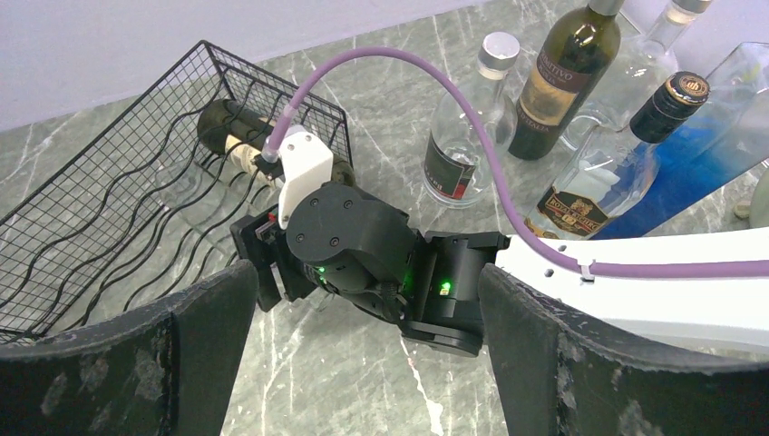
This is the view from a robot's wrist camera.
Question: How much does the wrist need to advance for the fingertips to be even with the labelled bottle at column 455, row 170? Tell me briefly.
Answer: The labelled bottle at column 455, row 170 is 24.6 cm ahead.

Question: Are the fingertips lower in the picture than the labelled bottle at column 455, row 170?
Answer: Yes.

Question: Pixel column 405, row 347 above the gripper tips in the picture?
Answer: No.

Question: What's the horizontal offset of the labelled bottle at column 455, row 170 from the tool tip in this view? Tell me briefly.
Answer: 8.6 cm right, more or less.

